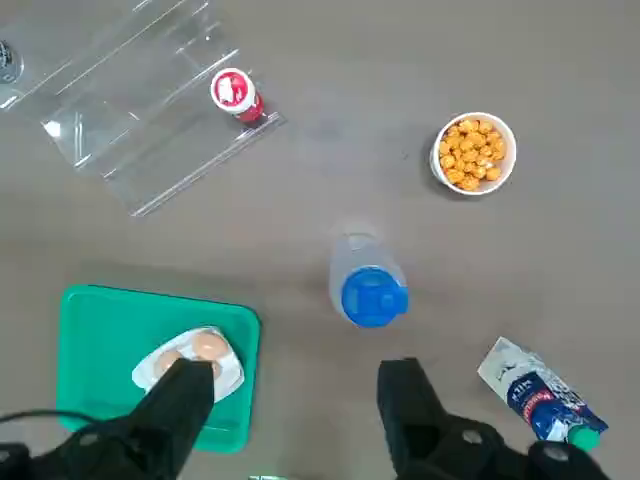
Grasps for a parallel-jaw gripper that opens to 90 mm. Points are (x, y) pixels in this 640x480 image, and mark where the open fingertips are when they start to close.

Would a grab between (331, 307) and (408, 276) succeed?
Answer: Yes

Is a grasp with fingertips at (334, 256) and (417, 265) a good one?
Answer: No

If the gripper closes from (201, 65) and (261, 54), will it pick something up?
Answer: No

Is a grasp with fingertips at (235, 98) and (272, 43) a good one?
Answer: No

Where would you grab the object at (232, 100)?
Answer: [[219, 116], [256, 76]]

